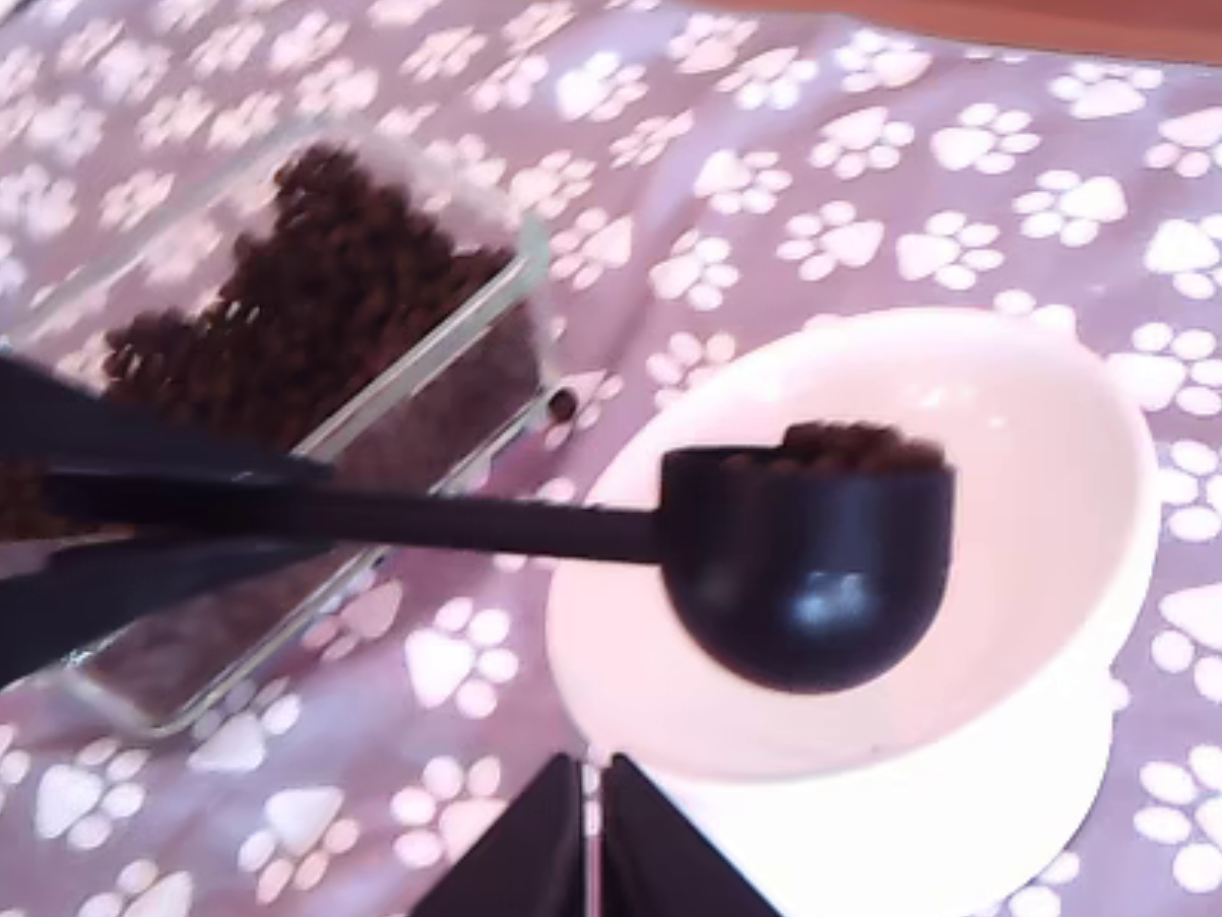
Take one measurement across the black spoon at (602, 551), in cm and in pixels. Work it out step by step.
Real size ≈ 15.1 cm
Edge pixels: (45, 494), (943, 587)
Size in pixels = sqrt((943 - 45)^2 + (587 - 494)^2) = 903 px
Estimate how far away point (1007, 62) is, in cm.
46.8
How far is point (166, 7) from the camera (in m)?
0.61
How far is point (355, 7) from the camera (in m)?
0.58
